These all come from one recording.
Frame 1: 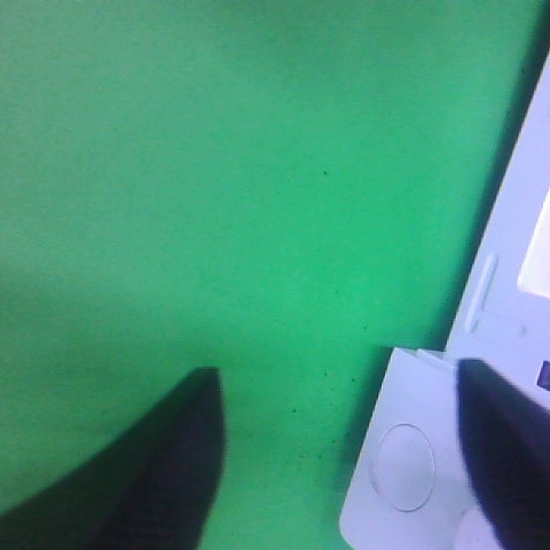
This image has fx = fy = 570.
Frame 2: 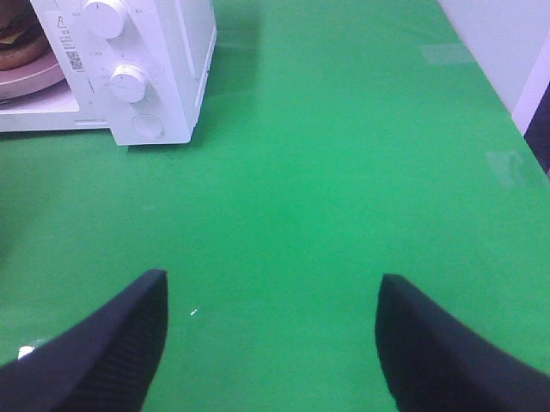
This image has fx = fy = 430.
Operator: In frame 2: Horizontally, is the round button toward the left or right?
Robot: Left.
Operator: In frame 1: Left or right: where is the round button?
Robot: Right.
